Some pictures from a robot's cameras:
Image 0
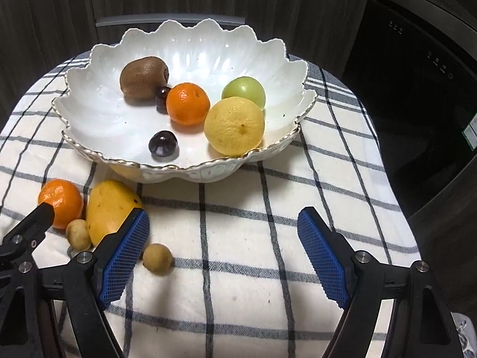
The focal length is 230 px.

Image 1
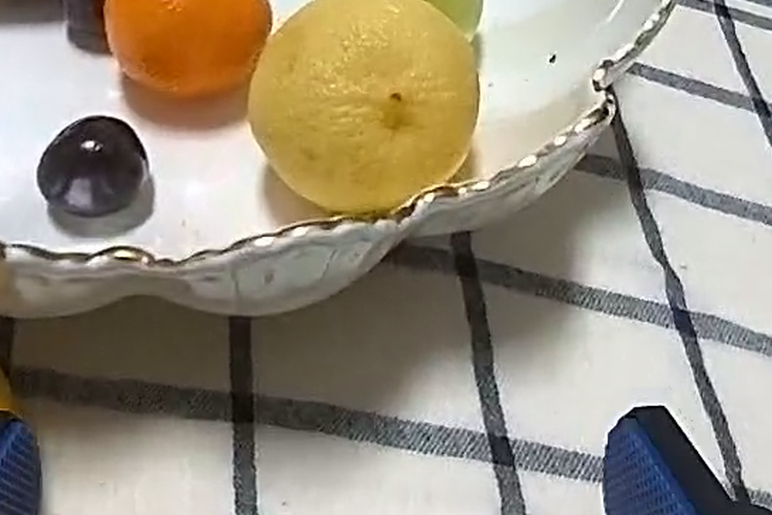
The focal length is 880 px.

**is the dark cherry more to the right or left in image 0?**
left

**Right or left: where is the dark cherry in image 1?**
left

